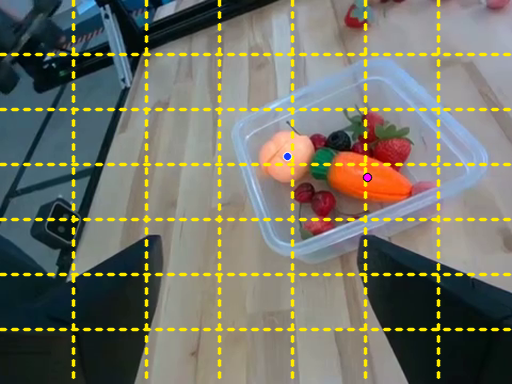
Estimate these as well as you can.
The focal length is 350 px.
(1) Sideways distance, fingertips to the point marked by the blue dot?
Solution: 3.7 centimeters to the right
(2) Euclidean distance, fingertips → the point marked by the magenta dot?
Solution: 21.6 centimeters
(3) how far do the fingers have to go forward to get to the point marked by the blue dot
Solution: 23.1 centimeters
